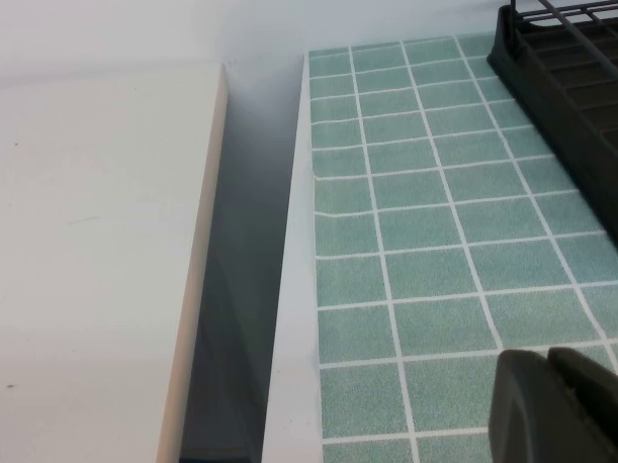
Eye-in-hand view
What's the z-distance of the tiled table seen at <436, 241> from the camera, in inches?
14.5
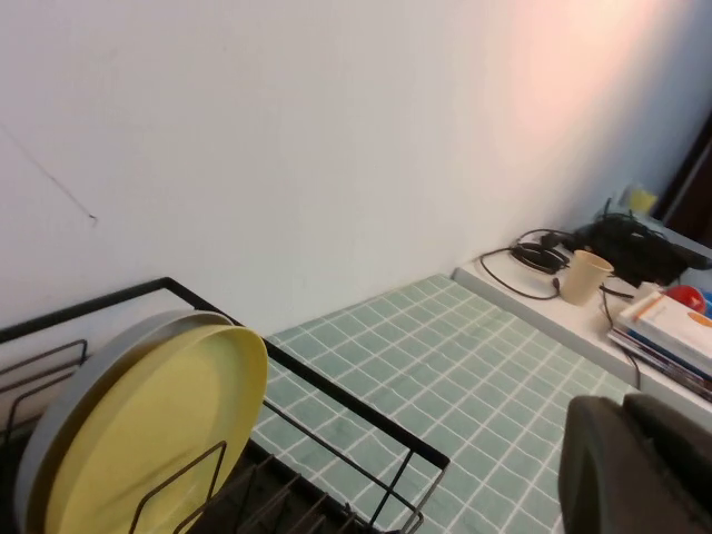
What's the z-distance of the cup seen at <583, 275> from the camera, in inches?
45.3
